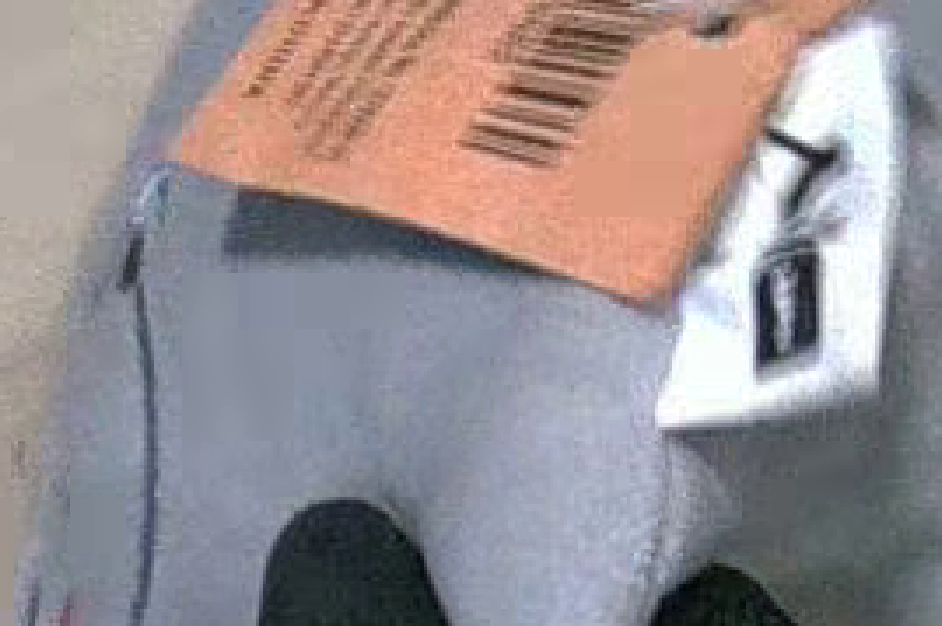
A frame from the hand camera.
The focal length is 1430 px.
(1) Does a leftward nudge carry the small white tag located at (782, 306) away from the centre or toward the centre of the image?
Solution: Toward the centre
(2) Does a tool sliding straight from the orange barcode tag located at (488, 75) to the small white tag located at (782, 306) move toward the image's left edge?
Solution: No
